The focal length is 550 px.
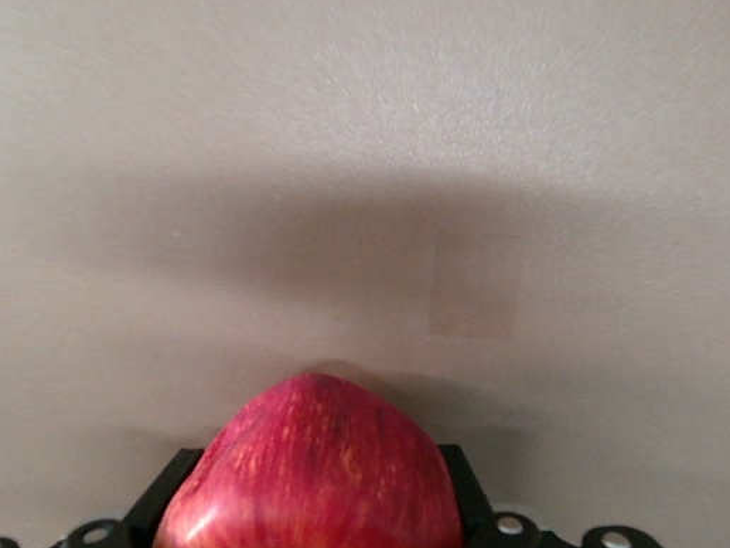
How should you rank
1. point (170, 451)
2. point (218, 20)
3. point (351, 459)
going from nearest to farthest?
1. point (351, 459)
2. point (218, 20)
3. point (170, 451)

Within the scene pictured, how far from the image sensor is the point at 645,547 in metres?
0.103

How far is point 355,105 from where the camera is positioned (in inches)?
5.51

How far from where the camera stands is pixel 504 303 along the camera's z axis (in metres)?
0.147

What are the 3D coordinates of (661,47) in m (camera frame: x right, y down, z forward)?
(0.072, -0.055, 0.132)

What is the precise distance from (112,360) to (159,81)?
3.15 inches

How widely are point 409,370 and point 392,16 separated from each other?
9.3 cm

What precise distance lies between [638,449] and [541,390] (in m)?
0.032

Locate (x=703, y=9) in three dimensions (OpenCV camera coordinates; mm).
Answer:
(81, -63, 130)

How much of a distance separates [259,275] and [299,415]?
0.152 feet

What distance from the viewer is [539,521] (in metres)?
0.158

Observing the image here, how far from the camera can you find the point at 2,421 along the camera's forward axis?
0.539ft

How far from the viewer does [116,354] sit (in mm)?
158

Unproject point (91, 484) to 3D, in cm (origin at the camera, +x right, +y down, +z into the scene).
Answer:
(-8.4, 6.5, 16.7)

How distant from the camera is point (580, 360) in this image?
0.485ft

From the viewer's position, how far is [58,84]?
0.145 meters

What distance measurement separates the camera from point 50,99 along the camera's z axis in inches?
5.74

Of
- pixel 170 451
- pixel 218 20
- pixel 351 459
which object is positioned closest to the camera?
pixel 351 459

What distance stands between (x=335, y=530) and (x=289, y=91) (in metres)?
0.103

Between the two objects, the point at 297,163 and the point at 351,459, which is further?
the point at 297,163

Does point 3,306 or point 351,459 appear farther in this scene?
point 3,306
